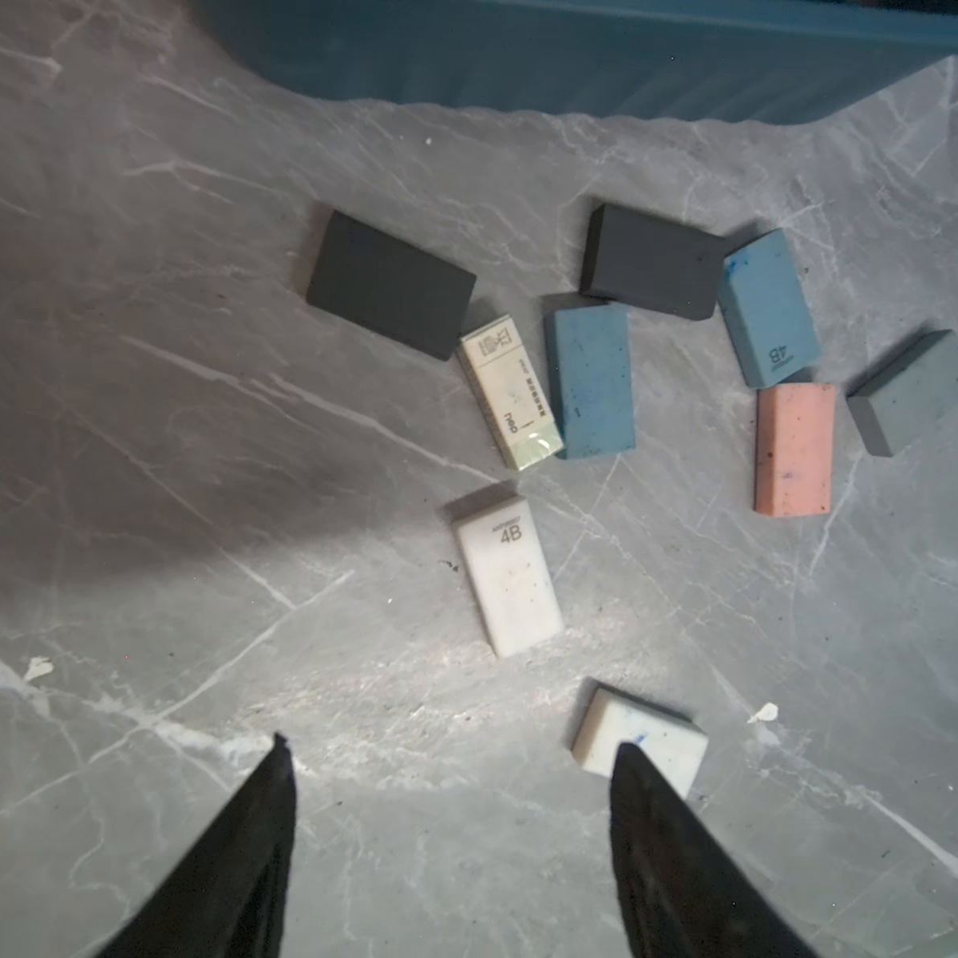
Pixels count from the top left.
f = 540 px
i wonder if the blue eraser at (765,307) is wider than 7 cm
Yes or no?
No

The black eraser at (397,290) — how wide is it in reality?
2.5 cm

Can you estimate how wide the small white eraser at (499,536) actually is?
2.4 cm

What is the maximum extent of the blue eraser at (765,307)?
4.4 cm

What distance separates the small white eraser at (499,536) from the camera?
16.8 cm

Next: overall length of the black eraser at (397,290).
4.4 cm

Compare the depth of the blue eraser at (765,307) and the black eraser at (397,290); which is closer to the camera?
The black eraser

How big is the small white eraser at (499,536) along its longest side?
4.5 cm

